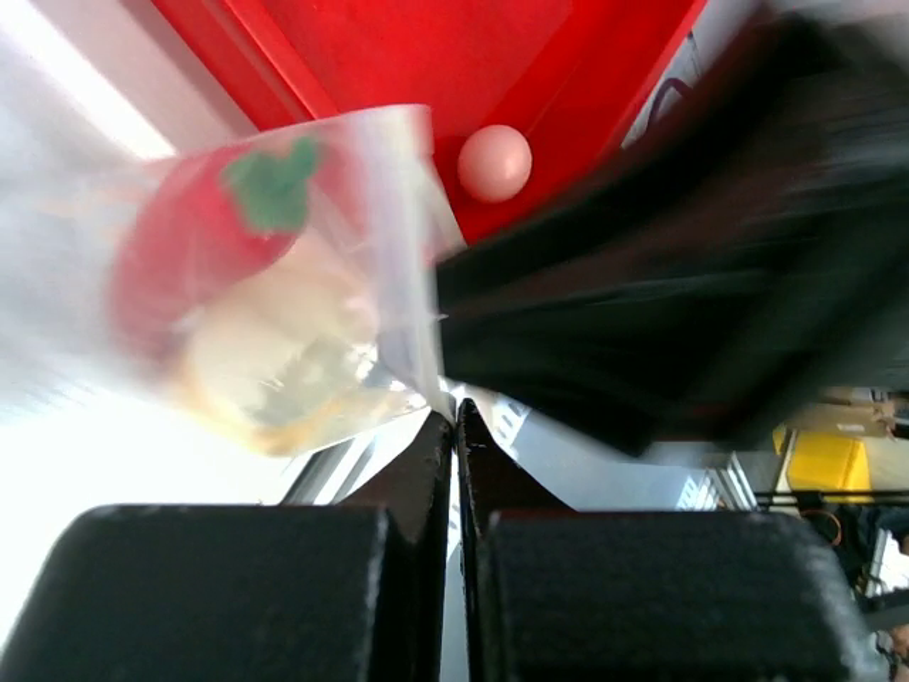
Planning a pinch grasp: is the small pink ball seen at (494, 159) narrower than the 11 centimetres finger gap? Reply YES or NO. YES
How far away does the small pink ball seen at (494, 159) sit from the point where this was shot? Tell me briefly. The camera sees the small pink ball seen at (494, 159) at a depth of 34.5 centimetres.
